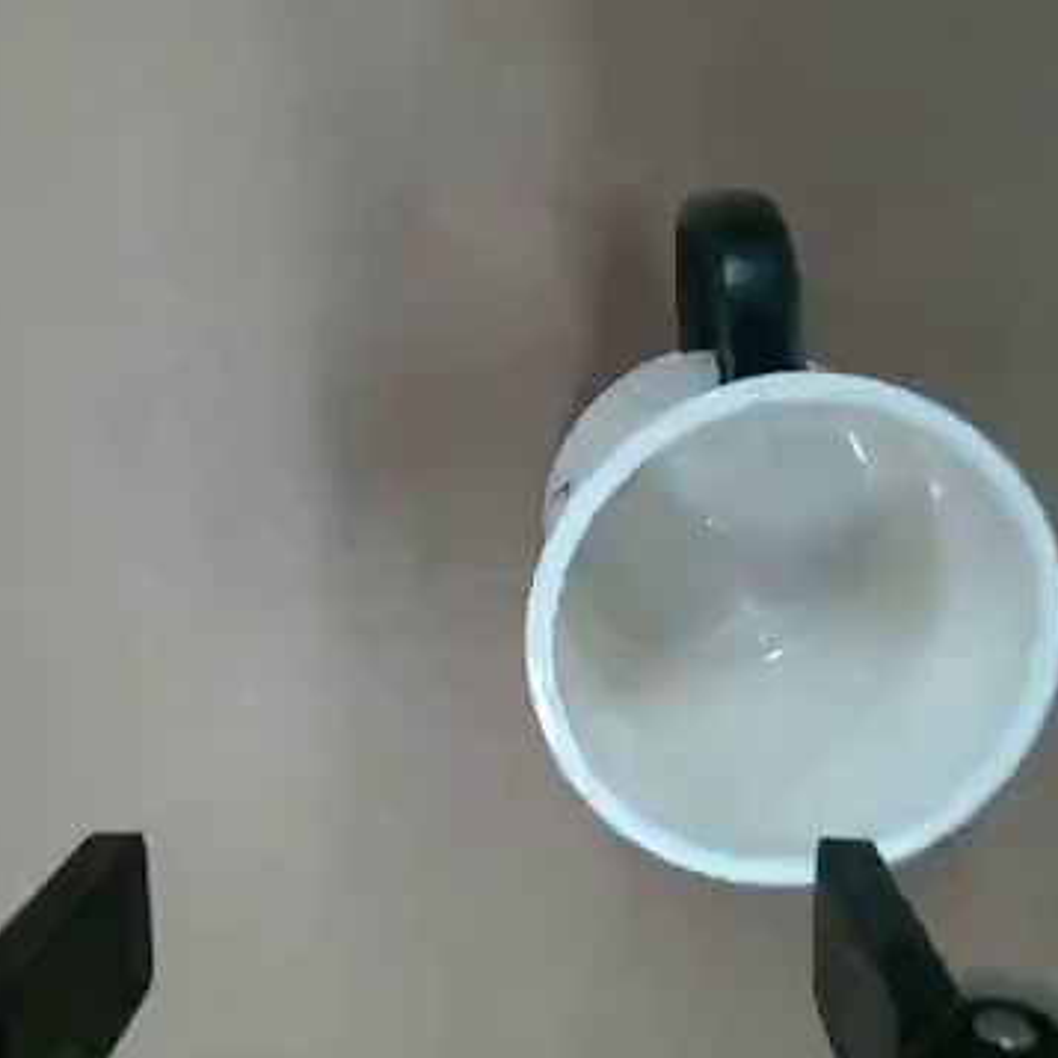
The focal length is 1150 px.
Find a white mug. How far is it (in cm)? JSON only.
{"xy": [798, 603], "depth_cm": 28.2}
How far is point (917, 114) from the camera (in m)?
0.260
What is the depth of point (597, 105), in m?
0.258
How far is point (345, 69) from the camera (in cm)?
25.4
